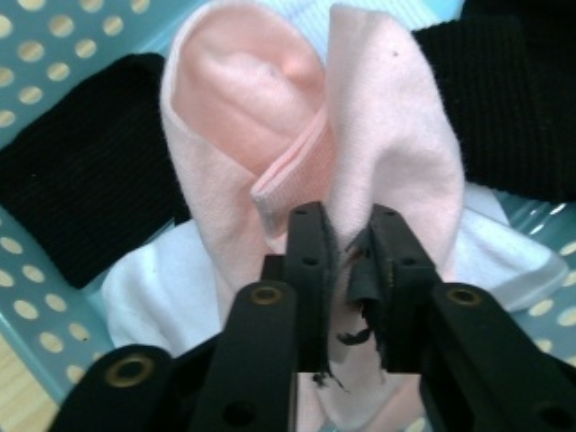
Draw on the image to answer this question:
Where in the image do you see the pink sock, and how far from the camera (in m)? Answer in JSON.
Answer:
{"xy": [377, 143], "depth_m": 0.091}

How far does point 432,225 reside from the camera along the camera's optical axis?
10.2 cm

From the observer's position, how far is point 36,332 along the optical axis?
14.0 cm

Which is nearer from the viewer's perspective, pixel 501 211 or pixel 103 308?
pixel 501 211

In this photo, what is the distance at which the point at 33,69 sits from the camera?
15.9 centimetres

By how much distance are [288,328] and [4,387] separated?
7.21 inches

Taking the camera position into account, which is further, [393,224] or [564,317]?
[564,317]

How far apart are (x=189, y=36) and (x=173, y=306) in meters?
0.11

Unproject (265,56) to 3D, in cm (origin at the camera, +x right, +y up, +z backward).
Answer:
(-0.6, 4.7, -11.6)

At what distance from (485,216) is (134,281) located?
0.466ft

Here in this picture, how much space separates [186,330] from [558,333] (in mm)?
137

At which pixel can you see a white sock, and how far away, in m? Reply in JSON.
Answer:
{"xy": [161, 288], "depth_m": 0.169}

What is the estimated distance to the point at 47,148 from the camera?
0.18m

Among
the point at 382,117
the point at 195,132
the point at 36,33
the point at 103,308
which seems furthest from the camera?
the point at 103,308

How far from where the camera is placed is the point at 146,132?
17.6cm

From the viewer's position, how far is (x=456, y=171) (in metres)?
0.10

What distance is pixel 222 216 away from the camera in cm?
10.0

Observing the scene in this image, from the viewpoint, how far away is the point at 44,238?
0.17 meters

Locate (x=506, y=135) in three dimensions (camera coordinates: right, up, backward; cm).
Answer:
(7.7, 2.8, -13.4)
